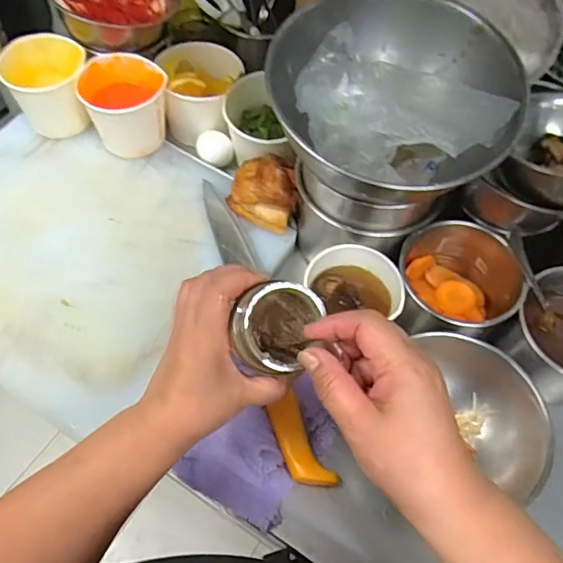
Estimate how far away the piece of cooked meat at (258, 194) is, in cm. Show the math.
Edges: (269, 154), (269, 231)
Actual span ≈ 8.7 cm
Span in pixels = 231 − 154 = 77 px
Focal length ≈ 500 px
Distance from the camera = focal length × actual span / span in pixels = 500 × 8.7 / 77 = 56.5 cm
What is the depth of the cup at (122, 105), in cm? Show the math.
Edges: (124, 53), (124, 159)
Actual span ≈ 12.6 cm
Span in pixels = 159 − 53 = 106 px
Distance from the camera = focal length × actual span / span in pixels = 500 × 12.6 / 106 = 59.4 cm
